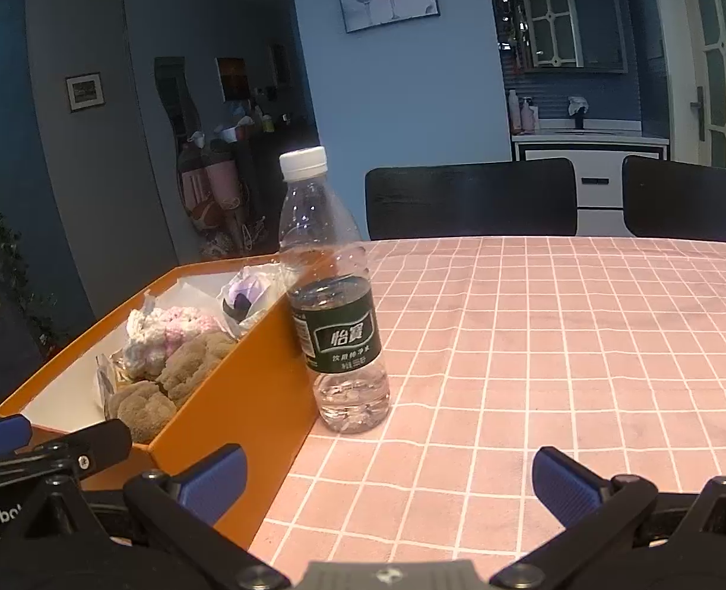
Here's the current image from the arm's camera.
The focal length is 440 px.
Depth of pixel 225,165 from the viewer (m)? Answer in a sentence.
The camera is separated from pixel 225,165 by 2.873 metres.
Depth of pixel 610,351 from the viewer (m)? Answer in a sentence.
The camera is separated from pixel 610,351 by 0.393 metres.
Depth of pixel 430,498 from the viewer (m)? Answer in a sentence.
The camera is separated from pixel 430,498 by 0.283 metres.
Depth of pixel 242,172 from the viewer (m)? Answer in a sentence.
The camera is separated from pixel 242,172 by 2.974 metres.
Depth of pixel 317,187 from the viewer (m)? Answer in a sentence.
The camera is separated from pixel 317,187 by 0.294 metres.
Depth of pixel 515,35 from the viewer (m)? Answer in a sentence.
The camera is separated from pixel 515,35 by 1.928 metres.
